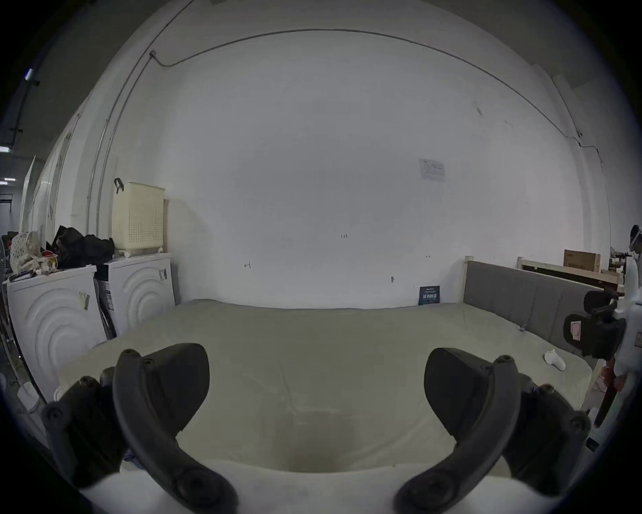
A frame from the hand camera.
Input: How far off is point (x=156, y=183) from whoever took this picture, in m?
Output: around 1.20 meters
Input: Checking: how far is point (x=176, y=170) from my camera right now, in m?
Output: around 1.19 meters
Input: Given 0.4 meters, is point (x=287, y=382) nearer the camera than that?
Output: nope
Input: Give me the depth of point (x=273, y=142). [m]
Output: around 1.18 meters
